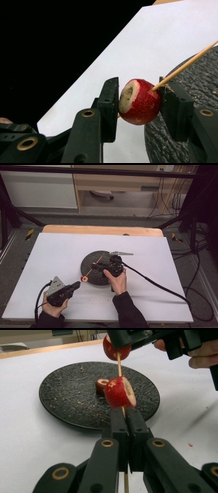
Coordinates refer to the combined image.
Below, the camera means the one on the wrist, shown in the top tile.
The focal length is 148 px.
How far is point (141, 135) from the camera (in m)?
0.219
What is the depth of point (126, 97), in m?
0.098
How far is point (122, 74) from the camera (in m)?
0.347
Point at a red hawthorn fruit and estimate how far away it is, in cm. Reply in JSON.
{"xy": [140, 101], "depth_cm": 8.9}
